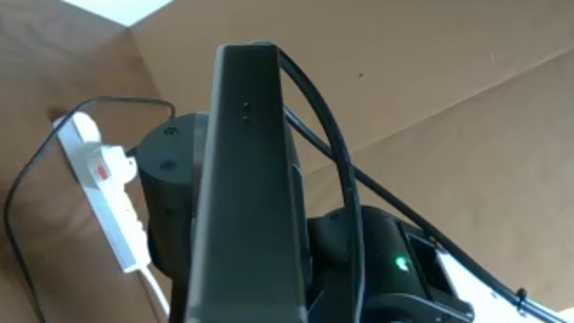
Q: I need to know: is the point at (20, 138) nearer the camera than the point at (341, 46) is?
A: yes
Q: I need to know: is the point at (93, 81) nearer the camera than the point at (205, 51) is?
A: yes
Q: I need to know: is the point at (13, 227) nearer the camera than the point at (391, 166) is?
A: yes
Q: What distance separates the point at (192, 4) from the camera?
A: about 108.6 centimetres
